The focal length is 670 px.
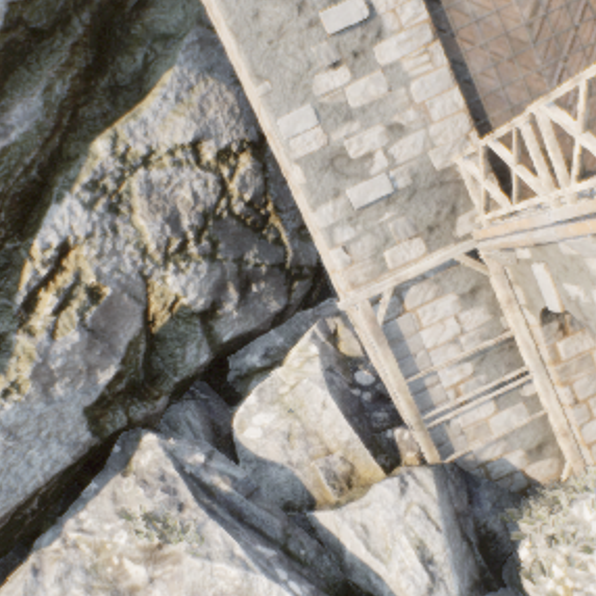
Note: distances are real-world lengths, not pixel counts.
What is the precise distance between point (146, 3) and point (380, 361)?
26.6 feet

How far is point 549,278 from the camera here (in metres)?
9.41

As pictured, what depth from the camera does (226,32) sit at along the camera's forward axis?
11.5m

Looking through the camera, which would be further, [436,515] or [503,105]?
[503,105]

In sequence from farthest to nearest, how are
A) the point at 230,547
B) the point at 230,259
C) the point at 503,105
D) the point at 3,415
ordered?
the point at 230,259 > the point at 503,105 > the point at 3,415 > the point at 230,547

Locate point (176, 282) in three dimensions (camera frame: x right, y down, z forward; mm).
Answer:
(-2126, -206, 11970)

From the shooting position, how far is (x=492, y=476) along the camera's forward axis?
37.2 ft

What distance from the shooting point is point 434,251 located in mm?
11244

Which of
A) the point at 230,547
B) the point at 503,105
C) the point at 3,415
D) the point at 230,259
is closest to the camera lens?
the point at 230,547

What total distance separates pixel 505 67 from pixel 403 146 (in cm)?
219

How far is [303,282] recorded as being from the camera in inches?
506

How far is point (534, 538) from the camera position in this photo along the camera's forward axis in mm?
10289

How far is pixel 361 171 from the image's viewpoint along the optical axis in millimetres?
11175

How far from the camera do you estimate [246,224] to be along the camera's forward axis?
12584 millimetres

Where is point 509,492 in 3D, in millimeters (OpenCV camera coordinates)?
(3756, 3475, 11337)

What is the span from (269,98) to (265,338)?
4.37m

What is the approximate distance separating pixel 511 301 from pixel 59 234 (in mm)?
7601

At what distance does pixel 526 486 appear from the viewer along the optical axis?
1137 cm

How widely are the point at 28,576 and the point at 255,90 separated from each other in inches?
338

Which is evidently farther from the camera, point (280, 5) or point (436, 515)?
point (280, 5)

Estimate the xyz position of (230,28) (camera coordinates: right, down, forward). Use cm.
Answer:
(-103, -414, 1107)

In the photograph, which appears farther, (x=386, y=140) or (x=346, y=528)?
(x=386, y=140)

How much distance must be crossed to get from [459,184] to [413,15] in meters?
2.73
